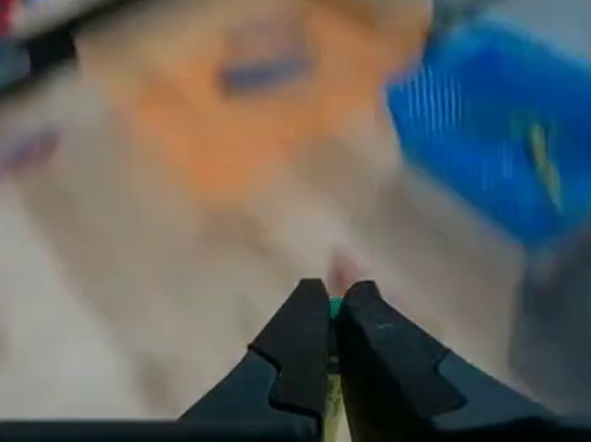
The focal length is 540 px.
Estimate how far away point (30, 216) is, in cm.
42.6
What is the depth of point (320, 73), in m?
0.483
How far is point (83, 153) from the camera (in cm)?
46.6
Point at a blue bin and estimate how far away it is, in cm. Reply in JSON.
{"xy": [490, 83], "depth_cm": 42.0}
